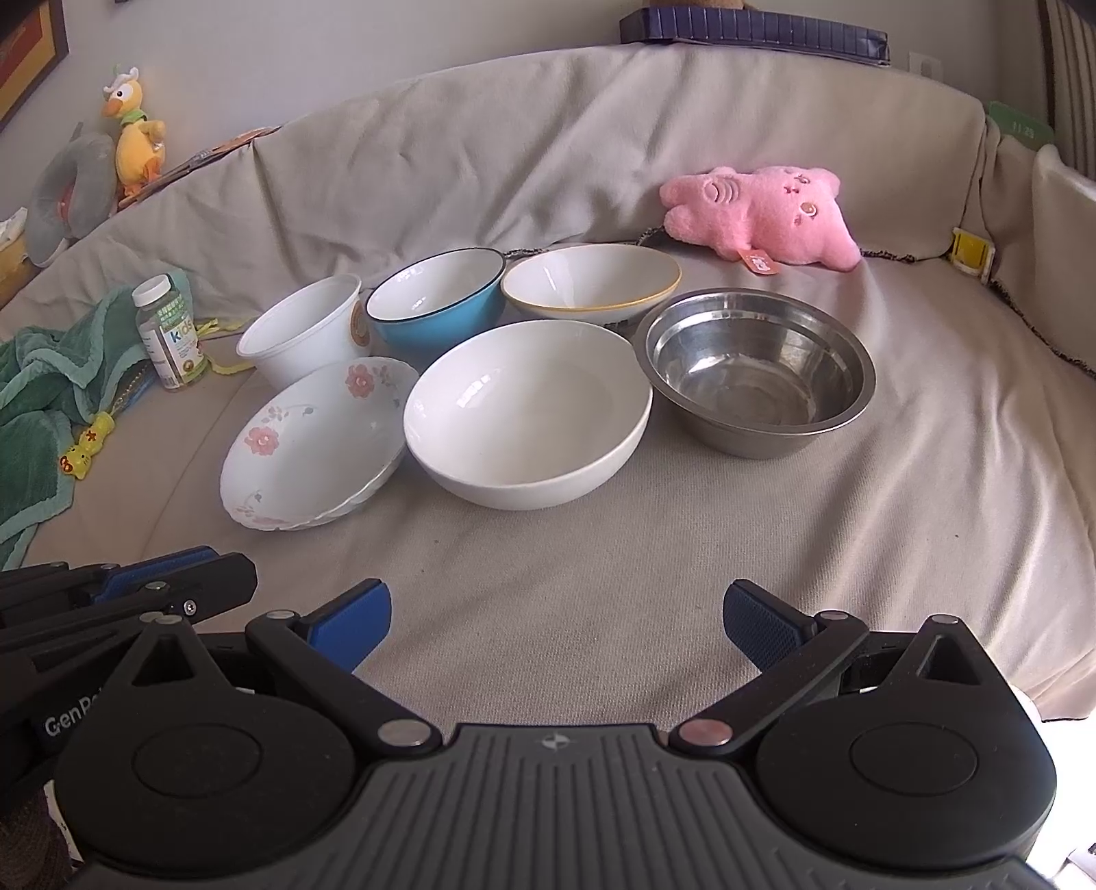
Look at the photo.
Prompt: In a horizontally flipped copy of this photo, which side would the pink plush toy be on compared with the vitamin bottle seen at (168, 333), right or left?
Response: Left.

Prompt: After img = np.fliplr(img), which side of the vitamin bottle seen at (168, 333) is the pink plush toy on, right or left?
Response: Left.

